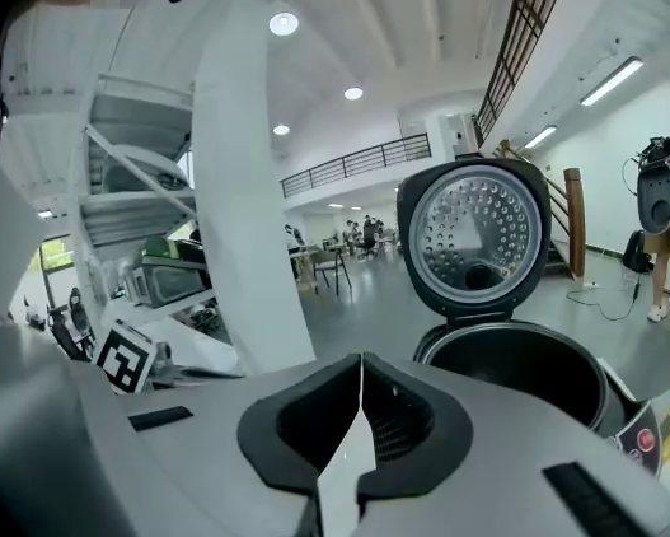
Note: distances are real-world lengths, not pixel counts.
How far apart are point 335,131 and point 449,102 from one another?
3.615 m

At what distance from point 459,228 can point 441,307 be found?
0.460 feet

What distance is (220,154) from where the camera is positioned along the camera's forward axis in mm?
566

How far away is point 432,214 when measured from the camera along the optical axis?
0.891 ft

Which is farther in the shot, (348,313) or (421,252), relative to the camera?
(348,313)

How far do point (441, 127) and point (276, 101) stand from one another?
5.407 metres

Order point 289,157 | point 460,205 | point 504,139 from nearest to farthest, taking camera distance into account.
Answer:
point 460,205, point 504,139, point 289,157

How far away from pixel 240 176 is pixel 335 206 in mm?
6273

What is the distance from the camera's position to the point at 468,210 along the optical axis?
0.820 ft

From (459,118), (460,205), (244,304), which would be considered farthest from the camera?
(459,118)

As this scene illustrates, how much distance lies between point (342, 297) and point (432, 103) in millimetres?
5924

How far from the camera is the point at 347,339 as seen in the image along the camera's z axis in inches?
67.46

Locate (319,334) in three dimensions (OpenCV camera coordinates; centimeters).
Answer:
(-16.1, 66.1, 189.6)

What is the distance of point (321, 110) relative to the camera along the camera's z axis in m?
5.184

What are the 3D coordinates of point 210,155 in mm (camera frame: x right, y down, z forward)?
(-450, -387, 567)

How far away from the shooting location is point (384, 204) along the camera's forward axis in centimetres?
593.3

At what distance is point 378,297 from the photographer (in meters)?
2.496

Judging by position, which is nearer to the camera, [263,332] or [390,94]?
[263,332]

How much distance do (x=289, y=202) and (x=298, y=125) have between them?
2785mm

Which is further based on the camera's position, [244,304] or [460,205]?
[244,304]

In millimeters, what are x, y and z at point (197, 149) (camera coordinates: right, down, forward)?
(-540, -444, 594)

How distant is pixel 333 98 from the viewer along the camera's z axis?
479.7 centimetres

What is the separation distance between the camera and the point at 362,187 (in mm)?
5760
